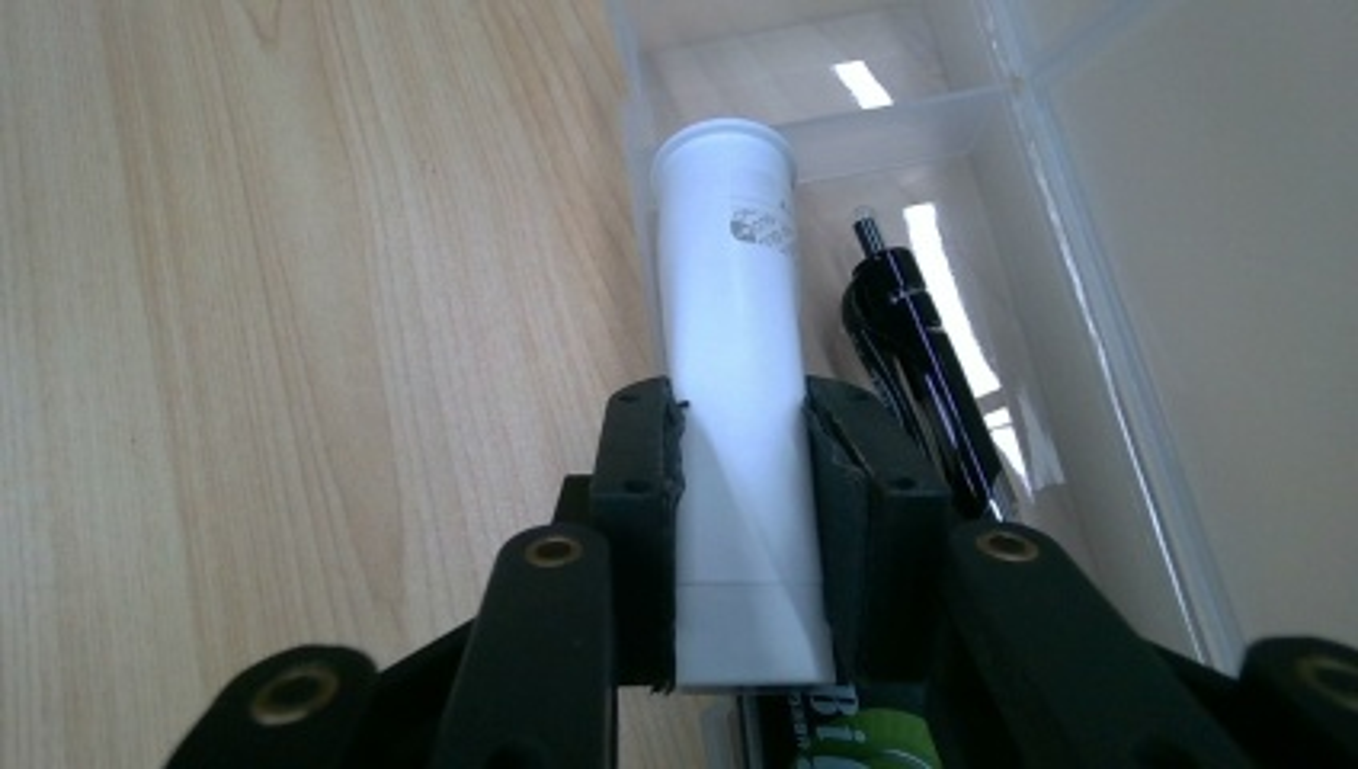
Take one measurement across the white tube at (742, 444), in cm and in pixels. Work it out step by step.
Physical span ~ 7.3 cm
Edges: (726, 119), (755, 683)
Apparent span = sqrt((755 - 726)**2 + (683 - 119)**2) = 565 px
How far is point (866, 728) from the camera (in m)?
0.087
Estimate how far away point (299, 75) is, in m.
0.169
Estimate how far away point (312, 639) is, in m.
0.130
